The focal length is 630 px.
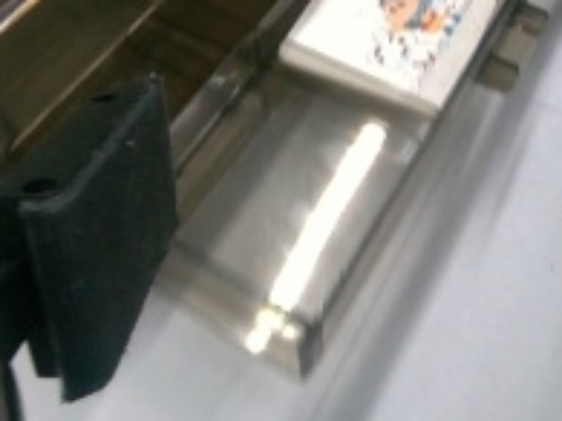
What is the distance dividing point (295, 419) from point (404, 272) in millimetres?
59

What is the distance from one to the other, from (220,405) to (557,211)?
133 millimetres

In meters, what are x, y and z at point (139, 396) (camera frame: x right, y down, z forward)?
(-0.042, 0.056, 0.197)

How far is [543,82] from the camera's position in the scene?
243 mm

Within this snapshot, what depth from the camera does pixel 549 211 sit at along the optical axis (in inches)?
8.58

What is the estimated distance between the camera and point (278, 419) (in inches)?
7.54

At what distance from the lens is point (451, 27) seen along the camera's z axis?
19.9cm

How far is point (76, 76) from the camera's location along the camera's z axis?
154 mm

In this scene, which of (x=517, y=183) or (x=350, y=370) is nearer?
(x=350, y=370)

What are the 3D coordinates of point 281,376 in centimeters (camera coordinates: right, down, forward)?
(0.0, 5.1, 19.7)

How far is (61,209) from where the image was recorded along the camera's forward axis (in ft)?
0.24

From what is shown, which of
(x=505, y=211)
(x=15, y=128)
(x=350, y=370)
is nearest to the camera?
(x=15, y=128)

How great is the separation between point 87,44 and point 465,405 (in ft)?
0.49

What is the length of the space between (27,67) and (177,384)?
106 mm

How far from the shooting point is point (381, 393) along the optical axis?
0.634ft

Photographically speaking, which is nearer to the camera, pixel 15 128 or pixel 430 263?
pixel 15 128

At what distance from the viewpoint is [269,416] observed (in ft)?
0.63

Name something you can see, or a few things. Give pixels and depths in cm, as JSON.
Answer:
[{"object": "drawer", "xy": [304, 255], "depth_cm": 21.4}, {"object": "tile", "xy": [390, 30], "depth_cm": 20.1}]
